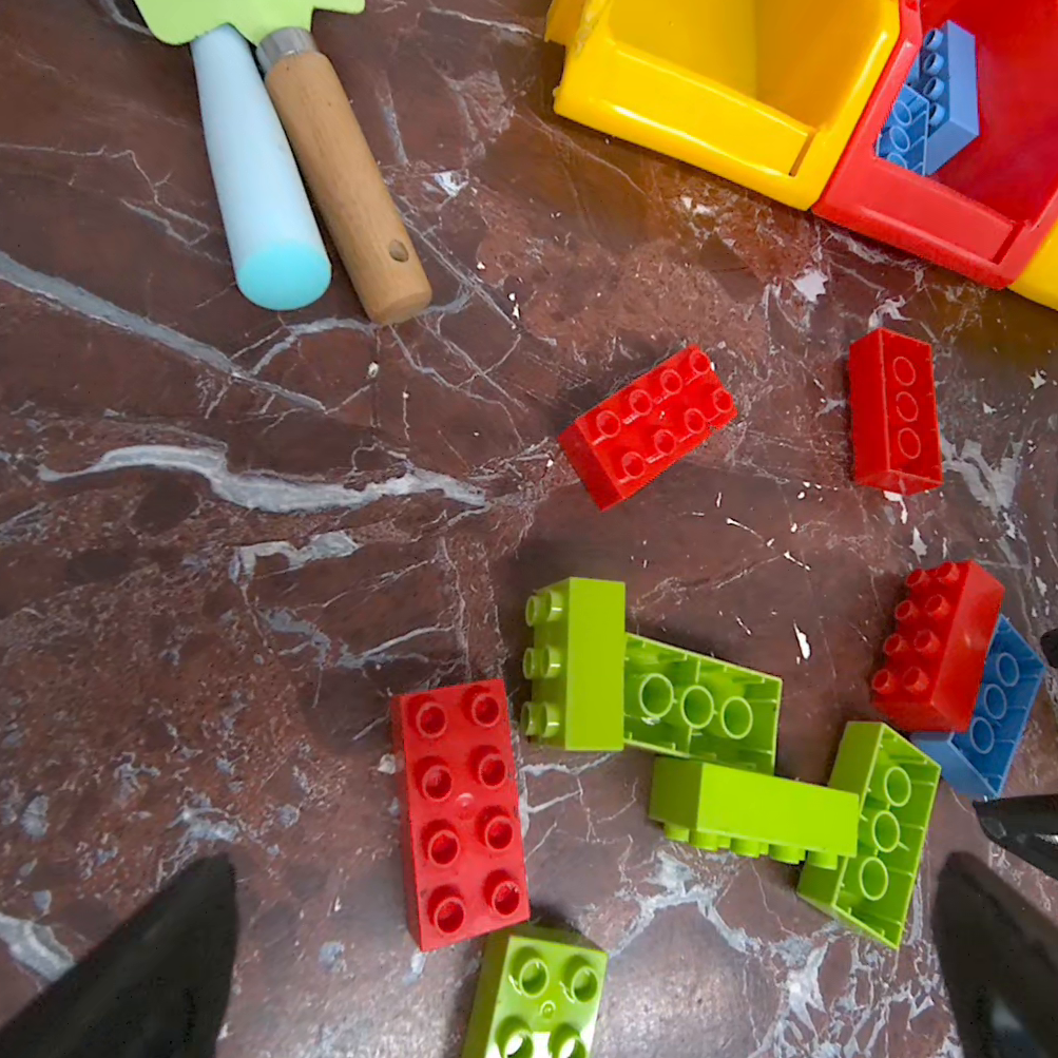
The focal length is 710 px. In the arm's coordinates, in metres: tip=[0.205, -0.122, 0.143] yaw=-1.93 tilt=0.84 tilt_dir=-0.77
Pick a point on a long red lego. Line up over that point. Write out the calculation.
Long red lego: pixel (461, 815)
Going straight down, the gripper lands at: (398, 809)
Error right in the picture ≈ 0.017 m
Error up in the picture ≈ -0.001 m
Picture right, in the arm's axes = (cos(yaw), sin(yaw)) = (cos(-1.93), sin(-1.93)) = (-0.352, -0.936)
Picture up, in the arm's axes = (-sin(yaw), cos(yaw)) = (0.936, -0.352)
Move = error right × picture right + error up × picture up = 0.017 × (-0.352, -0.936) + (-0.001) × (0.936, -0.352) = (-0.007, -0.016) m
Goal = tip + move = (0.205, -0.122) + (-0.007, -0.016) = (0.198, -0.138) m
Distance to move = √((-0.007)² + (-0.016)²) = 0.017 m
Lined up before moving (within 0.02 m)? 0.017 < 0.02, so yes
